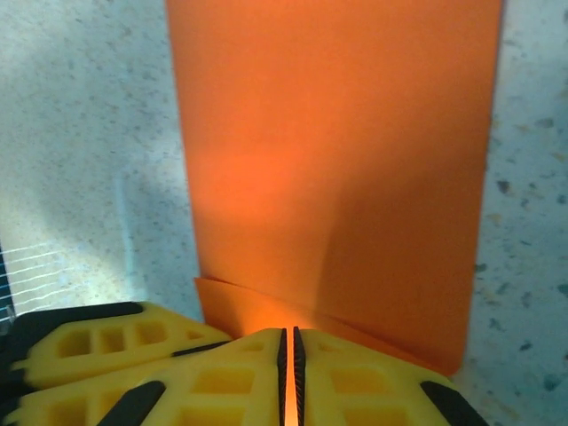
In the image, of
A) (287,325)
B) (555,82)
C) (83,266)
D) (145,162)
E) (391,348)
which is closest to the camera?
(555,82)

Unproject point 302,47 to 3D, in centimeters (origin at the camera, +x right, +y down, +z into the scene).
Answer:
(0.4, -4.2, 8.6)

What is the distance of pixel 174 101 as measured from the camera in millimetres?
129

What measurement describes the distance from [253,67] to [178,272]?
0.305 ft

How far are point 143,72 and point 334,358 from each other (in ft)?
0.429

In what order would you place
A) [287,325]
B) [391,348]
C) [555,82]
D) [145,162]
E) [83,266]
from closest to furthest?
[555,82], [391,348], [287,325], [145,162], [83,266]

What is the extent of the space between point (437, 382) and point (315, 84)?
0.227ft

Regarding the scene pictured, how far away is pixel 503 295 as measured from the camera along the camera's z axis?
0.066 meters

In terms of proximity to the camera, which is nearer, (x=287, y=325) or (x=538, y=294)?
(x=538, y=294)

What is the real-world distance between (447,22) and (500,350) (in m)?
0.064

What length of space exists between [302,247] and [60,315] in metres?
0.086

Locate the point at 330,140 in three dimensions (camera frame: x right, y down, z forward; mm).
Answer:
(11, -19, 85)

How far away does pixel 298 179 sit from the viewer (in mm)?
95

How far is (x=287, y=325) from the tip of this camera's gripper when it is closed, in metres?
0.016

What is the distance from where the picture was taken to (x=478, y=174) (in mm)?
65

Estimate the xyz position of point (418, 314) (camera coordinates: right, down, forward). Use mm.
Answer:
(30, 22, 78)

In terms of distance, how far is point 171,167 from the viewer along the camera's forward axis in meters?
0.139

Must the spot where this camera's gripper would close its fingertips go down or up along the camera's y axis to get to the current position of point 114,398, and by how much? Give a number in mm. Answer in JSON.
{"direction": "down", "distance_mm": 17}

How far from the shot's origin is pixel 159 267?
0.163 metres

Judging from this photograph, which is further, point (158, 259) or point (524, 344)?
point (158, 259)

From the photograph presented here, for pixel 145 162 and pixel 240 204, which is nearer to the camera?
pixel 240 204

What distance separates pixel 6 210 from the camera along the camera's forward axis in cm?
40.9

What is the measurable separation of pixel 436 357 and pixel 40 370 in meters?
0.107

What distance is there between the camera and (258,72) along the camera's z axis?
0.097 metres

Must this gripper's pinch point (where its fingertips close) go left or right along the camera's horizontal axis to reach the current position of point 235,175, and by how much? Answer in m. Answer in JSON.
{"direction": "left", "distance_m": 0.017}

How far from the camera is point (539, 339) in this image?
0.209ft

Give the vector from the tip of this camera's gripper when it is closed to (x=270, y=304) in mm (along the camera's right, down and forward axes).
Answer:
(-6, -6, 20)
